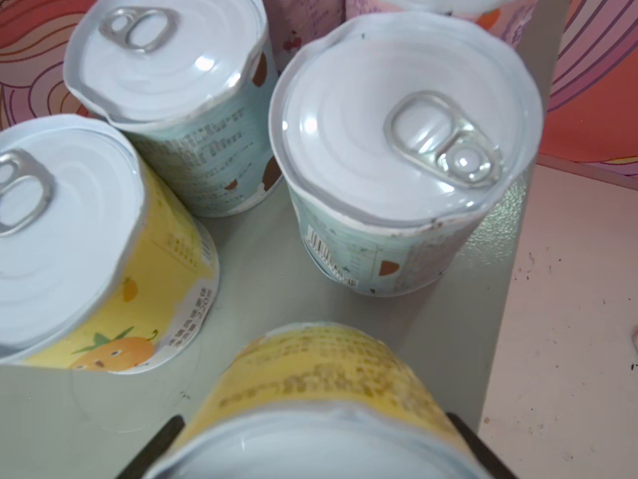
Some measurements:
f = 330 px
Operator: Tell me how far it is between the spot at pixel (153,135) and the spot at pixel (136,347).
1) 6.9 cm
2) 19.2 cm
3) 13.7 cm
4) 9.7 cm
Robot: 1
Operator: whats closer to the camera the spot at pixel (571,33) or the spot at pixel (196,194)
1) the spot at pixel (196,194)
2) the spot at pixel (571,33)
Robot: 1
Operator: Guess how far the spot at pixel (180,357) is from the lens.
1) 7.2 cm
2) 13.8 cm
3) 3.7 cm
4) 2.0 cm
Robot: 2
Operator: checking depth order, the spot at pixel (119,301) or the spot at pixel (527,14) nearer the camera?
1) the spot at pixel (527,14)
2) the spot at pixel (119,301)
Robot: 2
